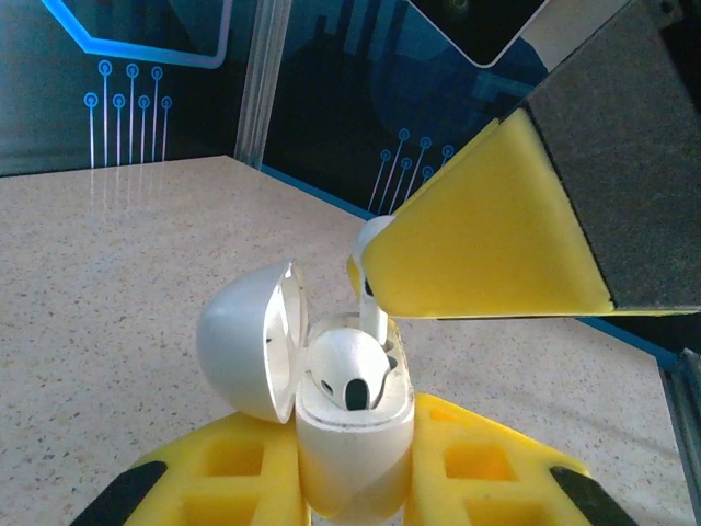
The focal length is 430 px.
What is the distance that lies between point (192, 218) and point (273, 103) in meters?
0.331

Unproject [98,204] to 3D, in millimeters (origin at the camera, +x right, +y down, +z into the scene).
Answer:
(-282, -65, 472)

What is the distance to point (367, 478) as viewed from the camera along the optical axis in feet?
0.211

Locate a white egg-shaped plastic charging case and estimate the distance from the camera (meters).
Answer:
[353, 438], 0.062 meters

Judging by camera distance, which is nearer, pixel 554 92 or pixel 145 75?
pixel 554 92

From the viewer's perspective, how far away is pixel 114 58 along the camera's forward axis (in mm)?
521

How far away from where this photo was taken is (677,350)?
0.544 m

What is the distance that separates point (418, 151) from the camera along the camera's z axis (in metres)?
0.642

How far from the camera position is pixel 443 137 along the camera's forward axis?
61.9cm

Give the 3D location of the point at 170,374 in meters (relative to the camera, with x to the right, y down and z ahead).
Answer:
(-0.123, 0.077, 0.290)

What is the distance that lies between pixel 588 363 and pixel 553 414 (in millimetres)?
123

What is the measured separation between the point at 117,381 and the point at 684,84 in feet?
1.009

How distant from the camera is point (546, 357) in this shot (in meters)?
0.438

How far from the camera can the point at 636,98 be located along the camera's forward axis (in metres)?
0.069

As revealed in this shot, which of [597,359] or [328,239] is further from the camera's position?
[328,239]

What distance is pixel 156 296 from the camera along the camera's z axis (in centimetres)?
35.8

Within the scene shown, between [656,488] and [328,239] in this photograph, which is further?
[328,239]

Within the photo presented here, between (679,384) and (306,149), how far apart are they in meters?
0.621
